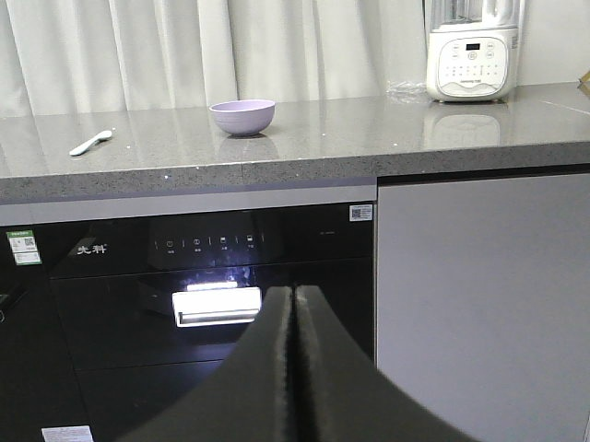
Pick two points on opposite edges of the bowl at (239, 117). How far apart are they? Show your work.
Physical span ≈ 11.3 cm
Edges: (214, 117), (272, 117)
Apparent span = 272 − 214 = 58 px
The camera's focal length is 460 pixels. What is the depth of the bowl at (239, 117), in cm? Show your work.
Depth = focal length × physical span ÷ apparent span = 460 × 11.3 ÷ 58 = 89.6 cm
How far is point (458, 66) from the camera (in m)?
1.076
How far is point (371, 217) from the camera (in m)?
0.812
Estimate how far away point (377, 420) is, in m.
0.066
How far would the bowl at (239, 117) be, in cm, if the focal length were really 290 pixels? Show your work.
Depth = focal length × physical span ÷ apparent span = 290 × 11.3 ÷ 58 = 56.5 cm
